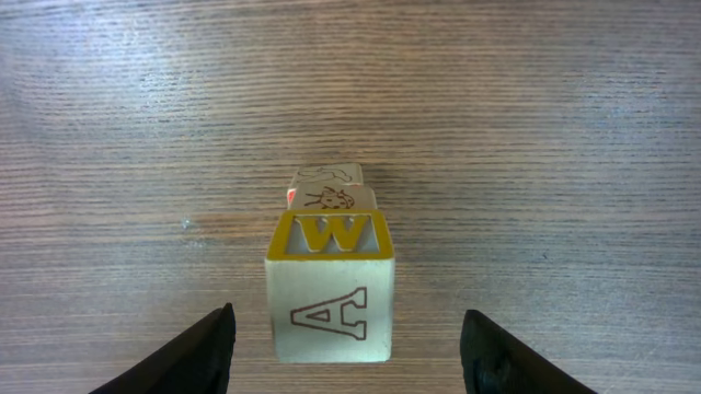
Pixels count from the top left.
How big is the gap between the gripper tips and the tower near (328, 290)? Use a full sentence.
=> The Euclidean distance from the gripper fingertips to the tower near (328, 290) is 17mm.
